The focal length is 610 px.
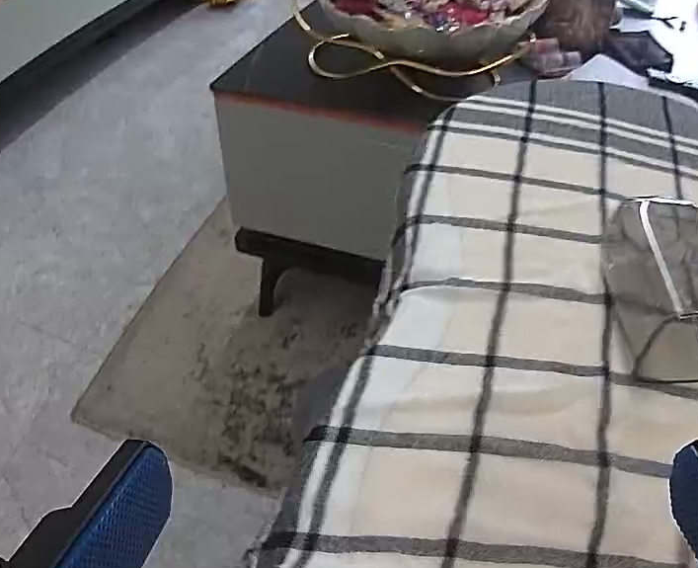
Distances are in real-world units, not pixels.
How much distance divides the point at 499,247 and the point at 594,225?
0.239 ft

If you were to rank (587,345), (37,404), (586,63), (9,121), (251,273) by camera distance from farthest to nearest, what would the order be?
(9,121), (251,273), (37,404), (586,63), (587,345)

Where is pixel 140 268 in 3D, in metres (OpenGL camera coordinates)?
(-0.378, 0.027, -1.054)

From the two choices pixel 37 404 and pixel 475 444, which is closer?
pixel 475 444

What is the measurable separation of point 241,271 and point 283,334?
0.522 feet

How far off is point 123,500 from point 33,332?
1.000 m

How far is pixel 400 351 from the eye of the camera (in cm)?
30.3

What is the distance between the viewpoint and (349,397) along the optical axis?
0.938 feet

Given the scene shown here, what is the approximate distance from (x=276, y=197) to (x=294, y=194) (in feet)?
0.092

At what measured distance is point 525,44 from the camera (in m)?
0.602

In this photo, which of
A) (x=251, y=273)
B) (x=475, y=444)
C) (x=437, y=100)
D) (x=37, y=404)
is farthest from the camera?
(x=251, y=273)

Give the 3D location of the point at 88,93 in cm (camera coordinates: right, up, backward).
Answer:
(-73.4, 51.7, -151.8)

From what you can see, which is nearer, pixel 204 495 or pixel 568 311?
pixel 568 311

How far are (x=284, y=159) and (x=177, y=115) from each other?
2.753ft

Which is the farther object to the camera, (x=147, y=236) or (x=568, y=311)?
(x=147, y=236)

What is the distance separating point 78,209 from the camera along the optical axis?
3.846ft

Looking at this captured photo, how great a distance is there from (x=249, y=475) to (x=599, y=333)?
585 mm

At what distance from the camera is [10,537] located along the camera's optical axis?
2.276 ft

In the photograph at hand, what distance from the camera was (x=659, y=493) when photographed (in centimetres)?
24.2

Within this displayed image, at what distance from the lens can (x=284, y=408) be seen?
84.8 centimetres

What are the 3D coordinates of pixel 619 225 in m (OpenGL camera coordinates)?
(0.146, 0.032, -0.305)

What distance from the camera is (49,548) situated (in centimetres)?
7.6

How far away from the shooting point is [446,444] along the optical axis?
0.874ft
